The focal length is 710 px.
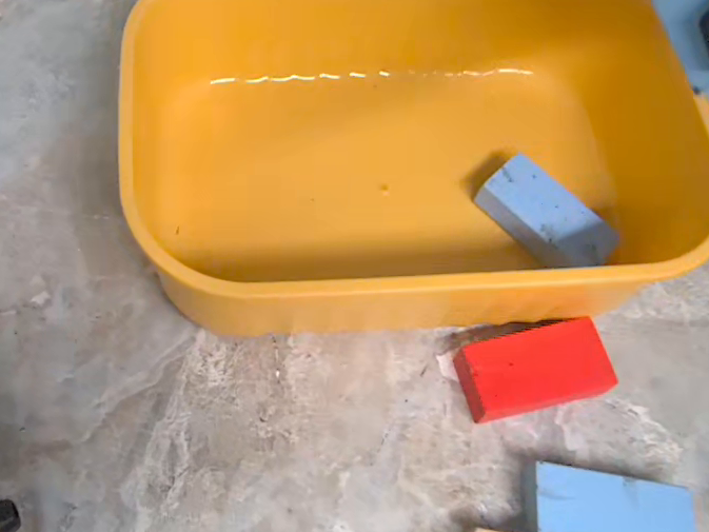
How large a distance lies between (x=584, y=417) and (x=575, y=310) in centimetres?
4.5

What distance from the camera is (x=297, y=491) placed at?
11.44 inches

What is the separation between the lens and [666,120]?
13.48 inches

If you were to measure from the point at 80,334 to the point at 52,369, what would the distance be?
19 millimetres

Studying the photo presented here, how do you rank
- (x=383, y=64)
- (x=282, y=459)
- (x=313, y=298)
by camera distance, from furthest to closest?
1. (x=383, y=64)
2. (x=282, y=459)
3. (x=313, y=298)

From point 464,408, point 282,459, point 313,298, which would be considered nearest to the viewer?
point 313,298

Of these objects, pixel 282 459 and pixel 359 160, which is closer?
pixel 282 459

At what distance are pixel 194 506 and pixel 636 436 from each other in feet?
0.627

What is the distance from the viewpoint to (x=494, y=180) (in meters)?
0.352

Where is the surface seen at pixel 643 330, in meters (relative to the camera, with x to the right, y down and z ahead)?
(0.128, 0.028, 0.353)

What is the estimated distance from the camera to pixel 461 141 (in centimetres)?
37.9

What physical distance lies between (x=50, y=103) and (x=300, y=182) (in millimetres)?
139

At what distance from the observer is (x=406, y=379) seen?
12.66 inches

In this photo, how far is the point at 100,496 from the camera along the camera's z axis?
274mm

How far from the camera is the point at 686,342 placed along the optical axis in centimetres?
35.3

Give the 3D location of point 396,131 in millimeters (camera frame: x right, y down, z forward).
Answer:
(19, -64, 375)

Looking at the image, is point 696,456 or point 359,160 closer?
point 696,456

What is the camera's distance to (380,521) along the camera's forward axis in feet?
0.955

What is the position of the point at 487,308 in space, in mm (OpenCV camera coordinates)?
(52, 17, 304)

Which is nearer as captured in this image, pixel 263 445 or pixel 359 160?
pixel 263 445

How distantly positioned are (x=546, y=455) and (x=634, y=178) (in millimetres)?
133

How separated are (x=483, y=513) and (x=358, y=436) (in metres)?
0.057

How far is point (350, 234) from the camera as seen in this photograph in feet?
1.129
